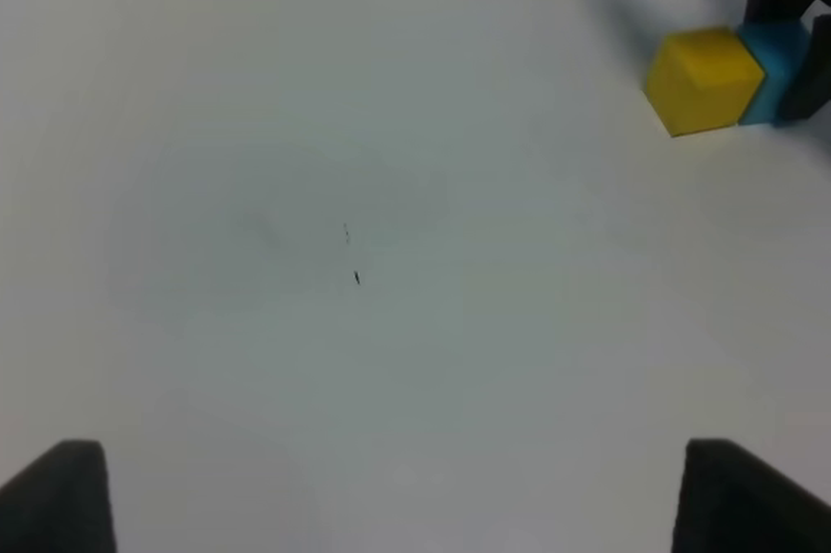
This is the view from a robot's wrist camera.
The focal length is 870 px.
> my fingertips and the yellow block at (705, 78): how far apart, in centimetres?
about 37.9 cm
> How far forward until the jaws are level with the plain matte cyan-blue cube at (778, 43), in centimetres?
about 36.0 cm
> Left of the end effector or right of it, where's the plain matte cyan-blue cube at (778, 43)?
right
